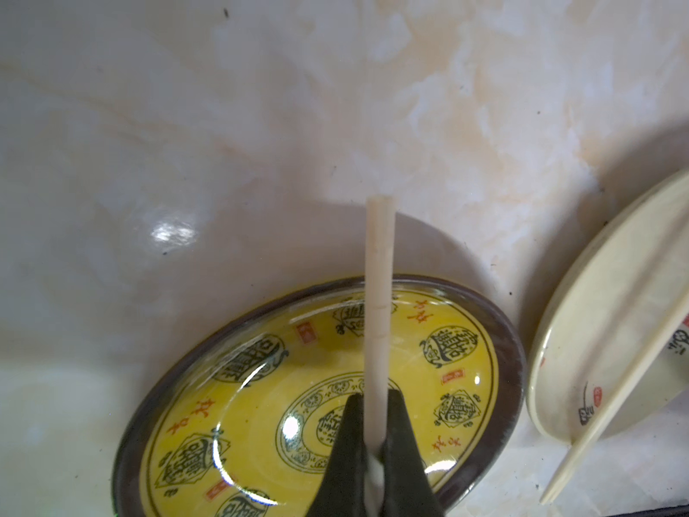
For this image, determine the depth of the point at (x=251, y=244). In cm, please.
Depth: 8.7 cm.
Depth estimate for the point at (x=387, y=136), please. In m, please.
The point at (x=387, y=136) sits about 0.083 m away.
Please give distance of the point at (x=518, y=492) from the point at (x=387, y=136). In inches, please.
Around 10.1 in, point to point.
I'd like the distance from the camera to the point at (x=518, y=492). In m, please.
The depth is 0.206 m.
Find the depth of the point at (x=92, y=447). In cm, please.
I'd estimate 10.4 cm.
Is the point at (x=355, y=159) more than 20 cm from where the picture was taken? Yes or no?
no
